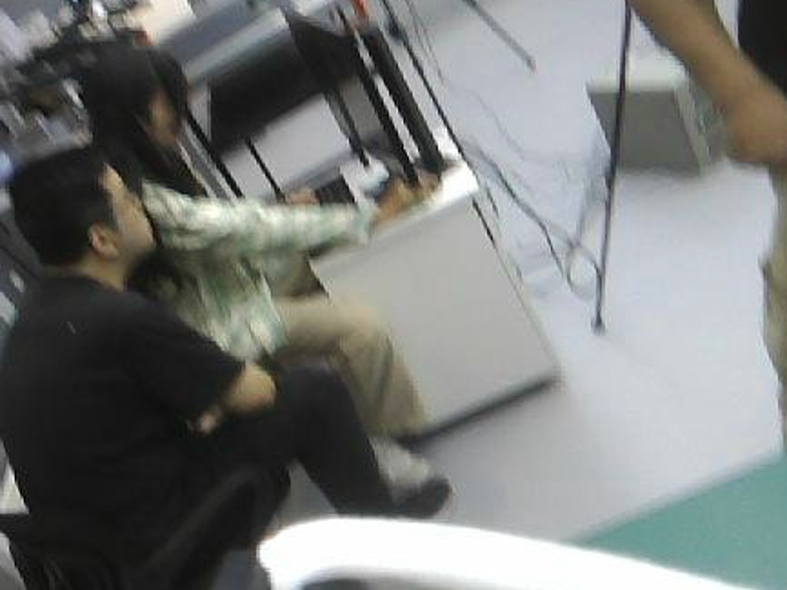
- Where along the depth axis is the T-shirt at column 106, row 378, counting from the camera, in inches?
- 63.1 in.
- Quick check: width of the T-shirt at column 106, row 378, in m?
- 0.391 m.
